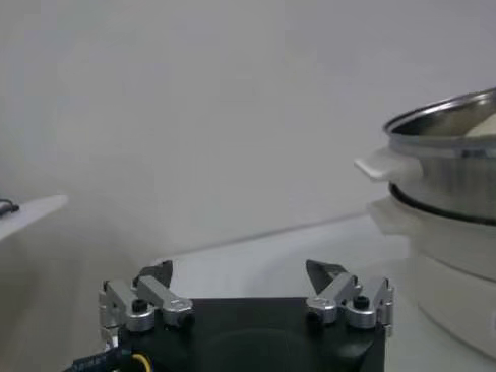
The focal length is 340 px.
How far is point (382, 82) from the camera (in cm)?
63.5
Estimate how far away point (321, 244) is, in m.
0.63
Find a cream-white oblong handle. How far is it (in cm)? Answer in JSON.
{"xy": [389, 167], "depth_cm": 32.7}
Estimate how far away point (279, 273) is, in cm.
56.6
